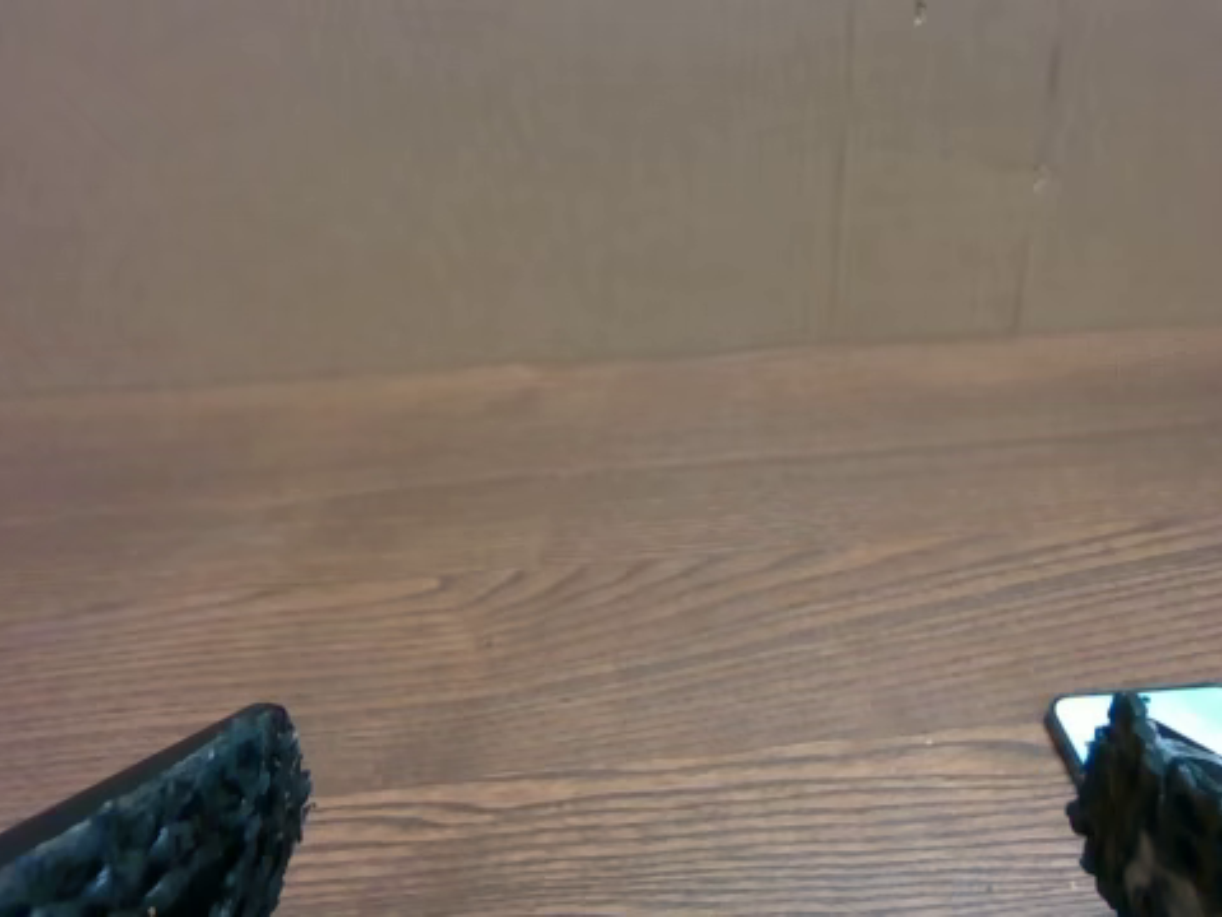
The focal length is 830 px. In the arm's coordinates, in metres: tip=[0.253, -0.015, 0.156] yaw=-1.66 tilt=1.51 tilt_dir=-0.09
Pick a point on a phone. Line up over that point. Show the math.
Phone: at (1207, 714)
Where the gripper would land: below the image
Error right in the image ≈ 0.181 m
Error up in the image ≈ 0.148 m
Image right, in the arm's axes = (cos(yaw), sin(yaw)) = (cos(-1.66), sin(-1.66)) = (-0.089, -0.996)
Image up, in the arm's axes = (-sin(yaw), cos(yaw)) = (0.996, -0.089)
Move = error right * image right + error up * image up = 0.181 * (-0.089, -0.996) + 0.148 * (0.996, -0.089) = (0.131, -0.193) m
Goal = tip + move = (0.253, -0.015) + (0.131, -0.193) = (0.384, -0.208) m
Distance to move = sqrt(0.131^2 + (-0.193)^2) = 0.233 m
Lined up to begin with (within 0.02 m)? 0.233 >= 0.02, so no
